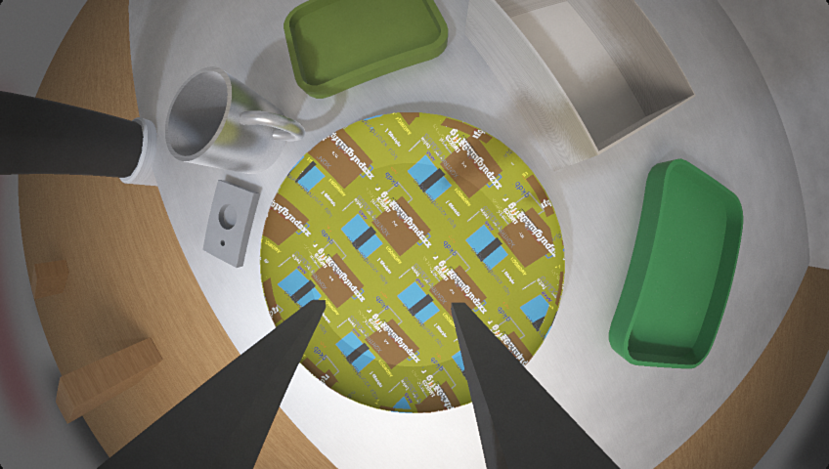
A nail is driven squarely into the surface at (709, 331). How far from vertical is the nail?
89°
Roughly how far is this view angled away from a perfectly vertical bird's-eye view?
5°
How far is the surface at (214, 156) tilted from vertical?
0°
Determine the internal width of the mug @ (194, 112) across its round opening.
7 cm
